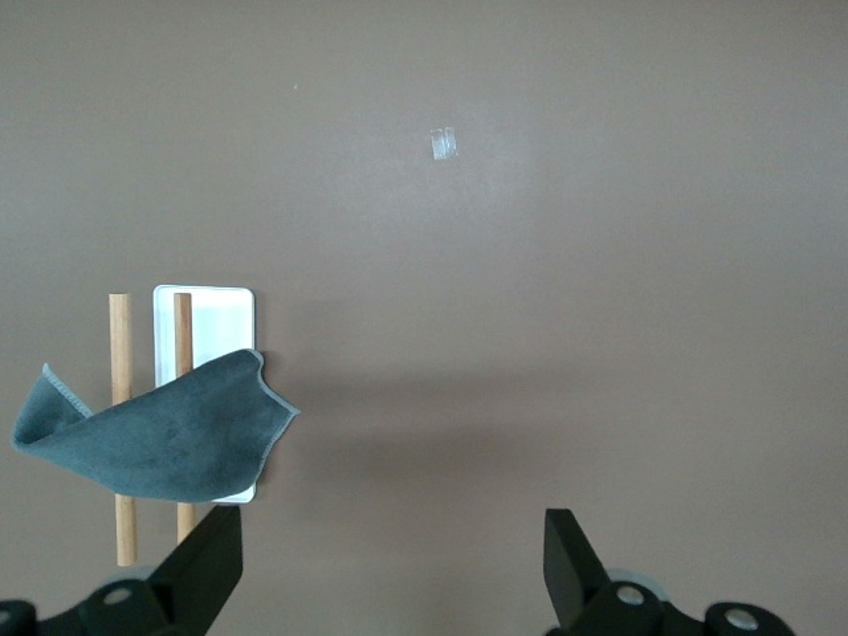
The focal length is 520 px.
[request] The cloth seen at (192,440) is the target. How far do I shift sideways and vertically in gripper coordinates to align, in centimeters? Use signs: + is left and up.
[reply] 20.0, -6.7
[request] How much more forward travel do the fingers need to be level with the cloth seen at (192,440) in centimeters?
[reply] 28.5
